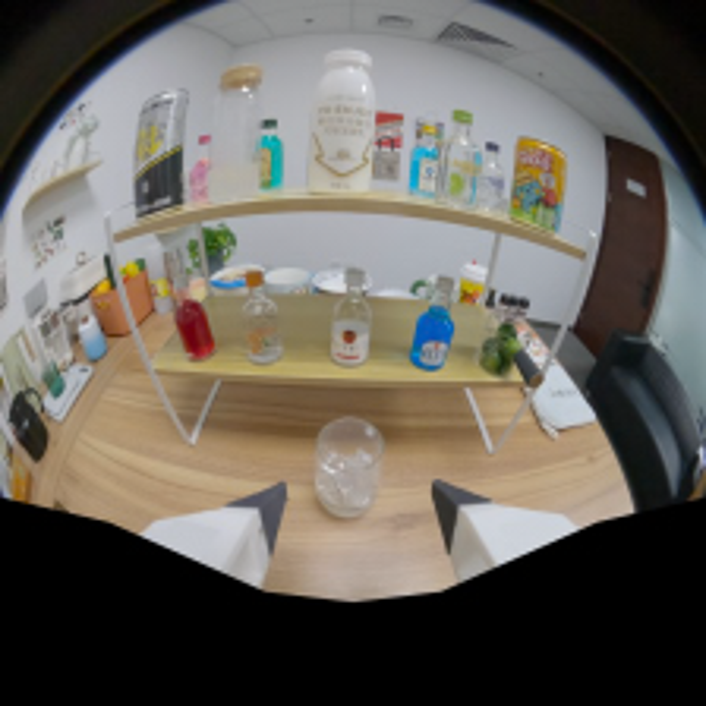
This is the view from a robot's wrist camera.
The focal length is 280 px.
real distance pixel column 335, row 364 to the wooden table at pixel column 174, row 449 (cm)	30
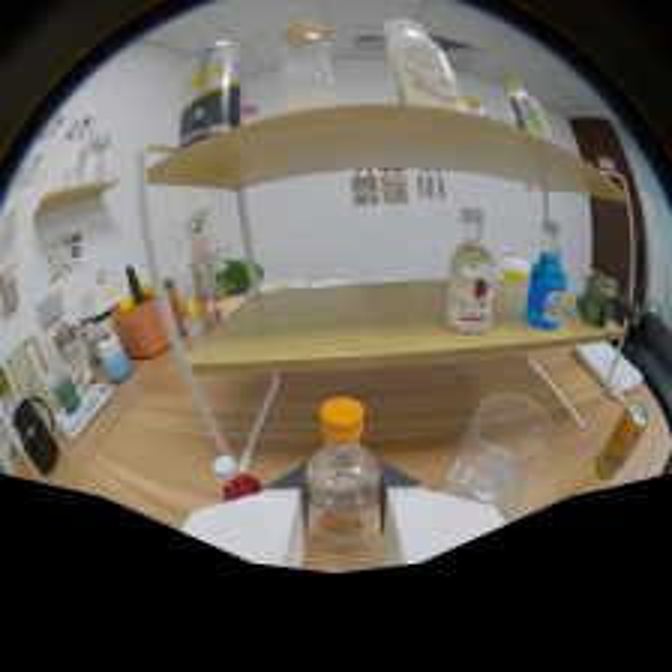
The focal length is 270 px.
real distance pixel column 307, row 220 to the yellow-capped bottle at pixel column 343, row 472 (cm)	197
